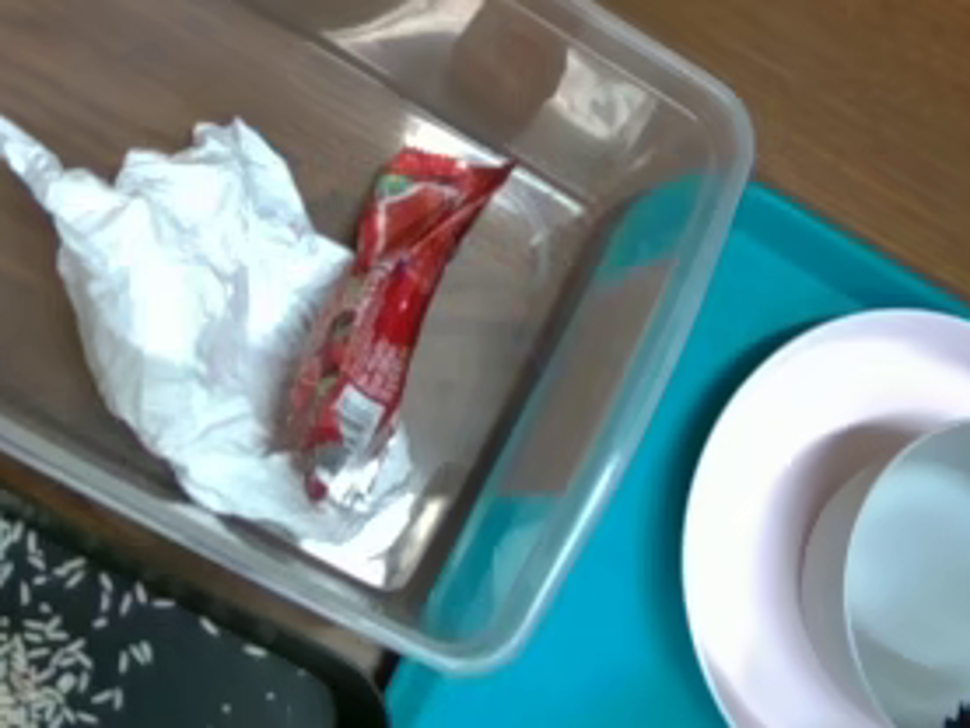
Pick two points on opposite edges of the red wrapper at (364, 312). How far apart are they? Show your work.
True size ≈ 3.1 cm
Edge pixels: (330, 297), (417, 335)
Size in the image = √((417 - 330)² + (335 - 297)²) = 95 px
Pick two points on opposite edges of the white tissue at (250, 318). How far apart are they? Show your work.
True size ≈ 8.2 cm
Edge pixels: (98, 387), (335, 281)
Size in the image = √((335 - 98)² + (387 - 281)²) = 260 px
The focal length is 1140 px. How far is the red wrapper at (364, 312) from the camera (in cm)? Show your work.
Distance = focal length · true size / size in the image = 1140 · 3.1 / 95 = 37.2 cm
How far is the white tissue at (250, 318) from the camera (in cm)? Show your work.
Distance = focal length · true size / size in the image = 1140 · 8.2 / 260 = 36.0 cm
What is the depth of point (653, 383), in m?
0.314
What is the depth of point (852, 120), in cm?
45.3
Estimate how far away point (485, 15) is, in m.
0.343
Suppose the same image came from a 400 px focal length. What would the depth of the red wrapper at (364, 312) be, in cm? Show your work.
Distance = focal length · true size / size in the image = 400 · 3.1 / 95 = 13.1 cm
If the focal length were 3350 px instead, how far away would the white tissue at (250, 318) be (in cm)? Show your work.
Distance = focal length · true size / size in the image = 3350 · 8.2 / 260 = 105.7 cm
